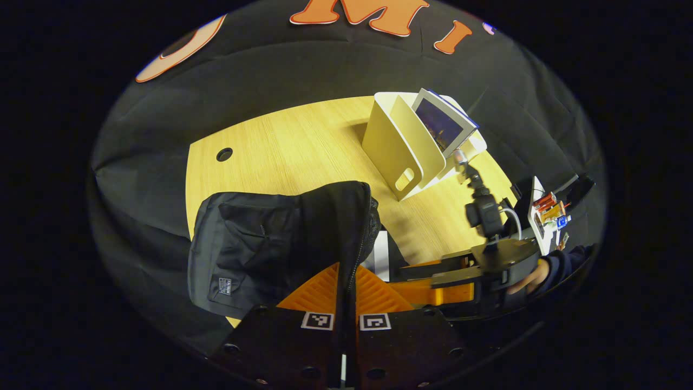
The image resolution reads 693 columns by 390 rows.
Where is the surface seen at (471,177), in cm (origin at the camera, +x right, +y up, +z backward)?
(23.2, 4.3, -25.4)

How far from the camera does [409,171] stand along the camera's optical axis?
434mm

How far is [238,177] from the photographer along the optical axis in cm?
41.3

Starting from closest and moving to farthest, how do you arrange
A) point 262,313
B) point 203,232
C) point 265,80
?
point 262,313 < point 203,232 < point 265,80

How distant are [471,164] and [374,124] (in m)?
0.475

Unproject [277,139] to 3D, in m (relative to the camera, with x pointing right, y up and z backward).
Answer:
(-0.211, 0.210, -0.484)

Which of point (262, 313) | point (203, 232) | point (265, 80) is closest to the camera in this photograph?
point (262, 313)

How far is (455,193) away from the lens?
1.587ft

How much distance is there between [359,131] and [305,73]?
0.302m

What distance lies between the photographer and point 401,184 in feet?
1.455

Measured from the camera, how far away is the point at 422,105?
13.48 inches

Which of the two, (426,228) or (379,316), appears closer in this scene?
(379,316)

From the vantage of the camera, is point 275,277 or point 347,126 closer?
point 275,277

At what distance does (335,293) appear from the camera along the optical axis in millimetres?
94

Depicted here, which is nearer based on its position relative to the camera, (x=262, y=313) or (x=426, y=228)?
(x=262, y=313)

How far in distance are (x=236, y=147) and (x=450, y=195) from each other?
707 millimetres

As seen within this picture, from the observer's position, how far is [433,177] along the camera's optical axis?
0.394m

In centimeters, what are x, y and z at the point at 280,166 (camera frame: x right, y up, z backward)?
(-17.5, 10.1, -44.1)

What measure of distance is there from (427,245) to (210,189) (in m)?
0.616

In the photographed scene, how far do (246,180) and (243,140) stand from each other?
18.9 centimetres

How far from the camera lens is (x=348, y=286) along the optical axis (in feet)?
0.335

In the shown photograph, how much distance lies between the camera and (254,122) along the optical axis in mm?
514

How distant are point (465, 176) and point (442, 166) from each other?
98 millimetres
